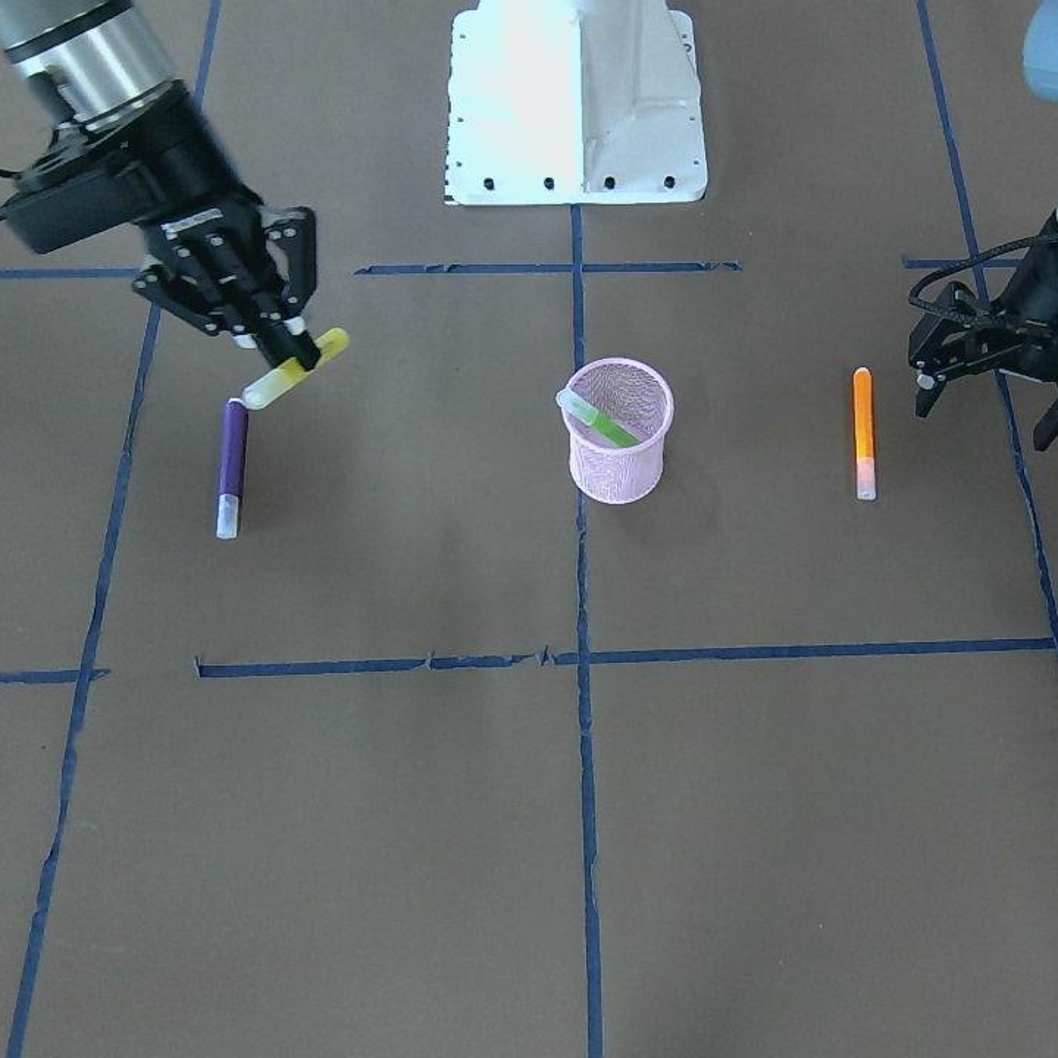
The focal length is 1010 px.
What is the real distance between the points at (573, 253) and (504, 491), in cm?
27.2
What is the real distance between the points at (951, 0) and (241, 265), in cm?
92.8
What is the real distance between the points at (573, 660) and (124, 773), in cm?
35.6
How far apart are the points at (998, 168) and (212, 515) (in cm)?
85.5
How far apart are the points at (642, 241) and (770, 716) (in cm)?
49.1
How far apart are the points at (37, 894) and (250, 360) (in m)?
0.471
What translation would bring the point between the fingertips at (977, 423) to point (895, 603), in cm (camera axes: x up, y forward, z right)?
-13.9, 12.3, -3.1
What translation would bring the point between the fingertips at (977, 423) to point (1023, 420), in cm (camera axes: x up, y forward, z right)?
2.6, 20.8, 10.9
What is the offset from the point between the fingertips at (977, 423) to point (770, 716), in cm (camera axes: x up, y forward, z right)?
-22.8, 7.6, -14.3
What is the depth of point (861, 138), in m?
1.077
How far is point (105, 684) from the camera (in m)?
0.811
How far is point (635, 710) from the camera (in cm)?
81.6
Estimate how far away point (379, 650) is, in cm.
82.6
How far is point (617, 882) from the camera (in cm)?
76.3
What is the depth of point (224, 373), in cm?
92.4
